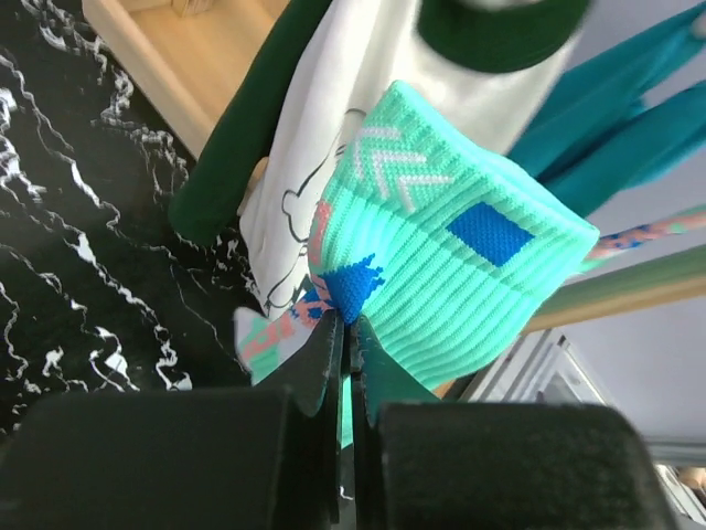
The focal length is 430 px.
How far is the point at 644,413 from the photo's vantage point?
3.3cm

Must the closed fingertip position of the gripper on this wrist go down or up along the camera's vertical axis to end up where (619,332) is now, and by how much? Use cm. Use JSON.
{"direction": "down", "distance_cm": 7.2}

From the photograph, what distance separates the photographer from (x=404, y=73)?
20.8cm

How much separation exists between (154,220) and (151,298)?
0.081 m

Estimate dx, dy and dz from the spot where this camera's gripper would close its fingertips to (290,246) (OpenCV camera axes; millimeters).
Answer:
(-38, -33, 117)

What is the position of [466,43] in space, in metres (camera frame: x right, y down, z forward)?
(0.050, -0.101, 0.191)

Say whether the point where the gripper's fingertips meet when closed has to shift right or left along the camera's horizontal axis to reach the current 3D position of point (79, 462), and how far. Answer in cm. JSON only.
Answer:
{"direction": "left", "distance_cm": 1.8}

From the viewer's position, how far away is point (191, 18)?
1.703 feet

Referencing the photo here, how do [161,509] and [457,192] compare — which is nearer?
[161,509]

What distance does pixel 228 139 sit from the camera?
0.279 m

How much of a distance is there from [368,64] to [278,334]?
13.7cm

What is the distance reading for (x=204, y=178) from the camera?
315 millimetres

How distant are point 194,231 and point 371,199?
0.925 feet

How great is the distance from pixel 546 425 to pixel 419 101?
0.358 ft

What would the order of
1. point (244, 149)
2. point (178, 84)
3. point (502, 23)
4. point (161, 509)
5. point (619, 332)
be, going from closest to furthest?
point (161, 509) → point (502, 23) → point (244, 149) → point (178, 84) → point (619, 332)

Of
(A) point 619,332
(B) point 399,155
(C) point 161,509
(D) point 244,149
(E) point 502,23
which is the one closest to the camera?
(C) point 161,509

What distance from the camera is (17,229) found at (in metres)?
0.372

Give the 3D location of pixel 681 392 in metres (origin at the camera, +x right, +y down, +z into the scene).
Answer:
(0.453, 0.171, 0.590)

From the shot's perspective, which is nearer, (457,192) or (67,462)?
(67,462)

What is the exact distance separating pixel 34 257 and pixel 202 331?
156mm

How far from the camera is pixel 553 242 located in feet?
0.424

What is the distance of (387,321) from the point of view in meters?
0.140

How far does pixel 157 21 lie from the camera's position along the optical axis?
0.495 meters

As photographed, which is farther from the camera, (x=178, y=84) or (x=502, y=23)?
(x=178, y=84)

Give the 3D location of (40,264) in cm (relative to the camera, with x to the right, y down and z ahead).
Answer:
(-27.5, -0.4, 37.2)

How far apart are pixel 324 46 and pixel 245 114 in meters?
0.084

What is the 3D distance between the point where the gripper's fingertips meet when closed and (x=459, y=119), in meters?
0.125
